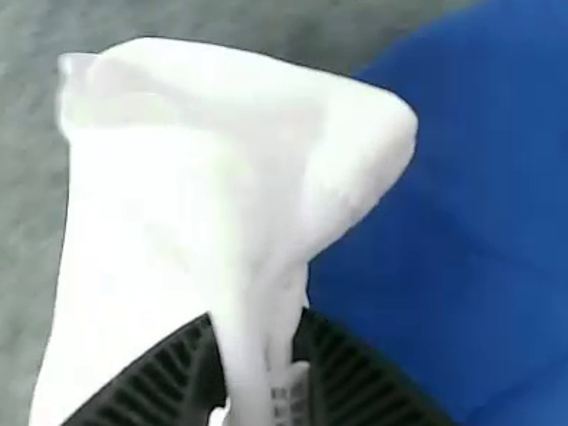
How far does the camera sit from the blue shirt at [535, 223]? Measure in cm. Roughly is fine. 21cm
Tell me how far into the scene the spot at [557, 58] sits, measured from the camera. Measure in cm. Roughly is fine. 21cm
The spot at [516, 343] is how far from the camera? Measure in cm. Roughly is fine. 21cm
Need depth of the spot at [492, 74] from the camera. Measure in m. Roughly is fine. 0.21m
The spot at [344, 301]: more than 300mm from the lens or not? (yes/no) no
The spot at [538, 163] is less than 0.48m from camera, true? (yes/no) yes
